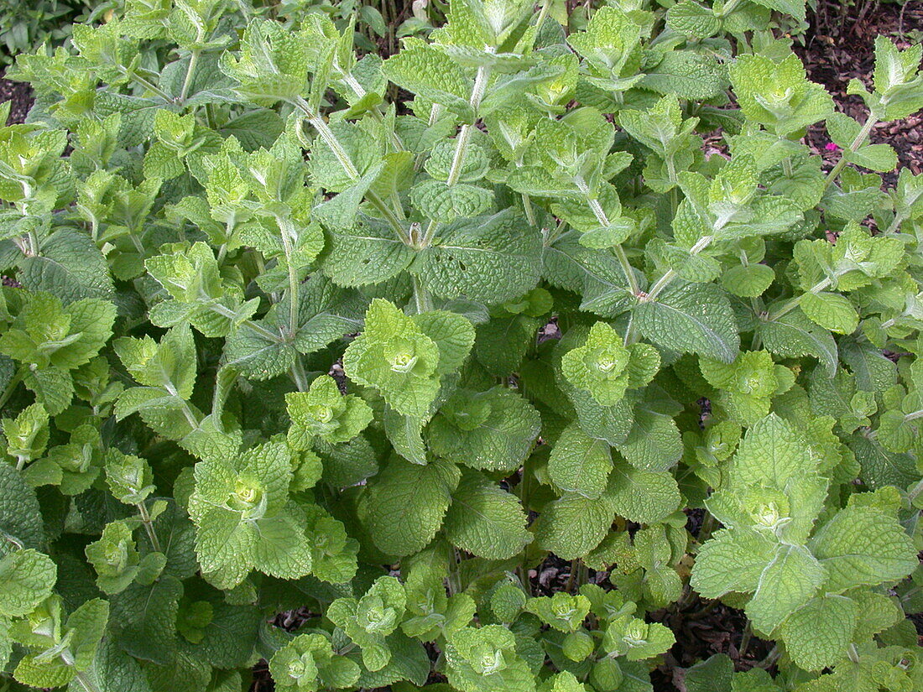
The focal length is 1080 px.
Q1. Find the distance between the rosette of small leaves near (248, 516) and the green leaf near (481, 258). In inches, please.
A1. 5.8

Q2. From this photo, how wide is the green leaf near (481, 258), in inches?
A2. 1.5

Q3. What's the as-the-crow-flies distance from the plant stem near (461, 144) to the hairy stem near (606, 222), in inches?
A3. 3.2

Q4. To grasp the rosette of small leaves near (248, 516), what opening width is needed, in inches?
A4. 2.0

Q5. Give your best guess for how wide the plant stem near (461, 144) is. In inches, please.
A5. 0.2

